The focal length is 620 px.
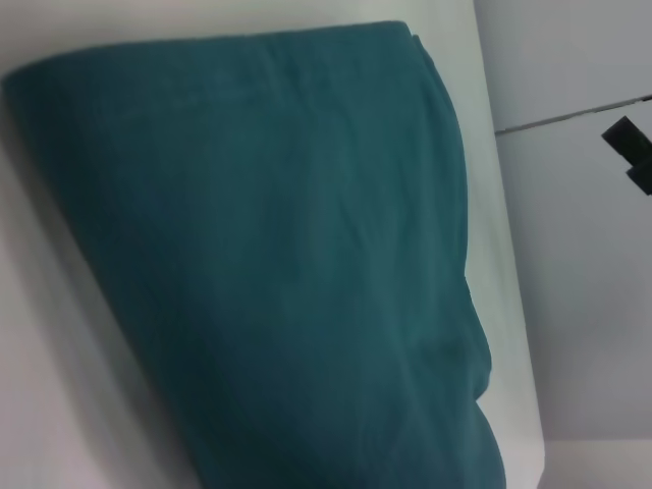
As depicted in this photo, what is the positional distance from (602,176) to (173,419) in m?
0.655

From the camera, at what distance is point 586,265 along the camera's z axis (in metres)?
0.735

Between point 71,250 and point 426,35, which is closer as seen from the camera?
point 71,250

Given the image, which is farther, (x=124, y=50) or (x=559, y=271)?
(x=559, y=271)

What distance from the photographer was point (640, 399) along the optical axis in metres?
0.724

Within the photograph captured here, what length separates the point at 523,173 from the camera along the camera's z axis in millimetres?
759

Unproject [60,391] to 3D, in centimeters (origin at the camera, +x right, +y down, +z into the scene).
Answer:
(-6.5, 3.6, 15.8)

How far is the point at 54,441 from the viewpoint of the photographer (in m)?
0.155

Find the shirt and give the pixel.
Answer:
(275,266)

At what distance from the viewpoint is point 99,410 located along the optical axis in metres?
0.168

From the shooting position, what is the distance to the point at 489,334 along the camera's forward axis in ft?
1.846

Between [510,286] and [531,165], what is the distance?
6.62 inches

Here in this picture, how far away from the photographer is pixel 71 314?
16.4 centimetres

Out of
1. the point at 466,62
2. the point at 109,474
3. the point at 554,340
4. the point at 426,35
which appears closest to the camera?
the point at 109,474

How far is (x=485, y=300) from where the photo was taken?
0.566 metres

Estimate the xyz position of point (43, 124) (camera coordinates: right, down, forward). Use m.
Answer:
(-0.073, -0.033, 0.165)

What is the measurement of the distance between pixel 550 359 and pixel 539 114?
296 mm

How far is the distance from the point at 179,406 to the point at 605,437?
27.17 inches
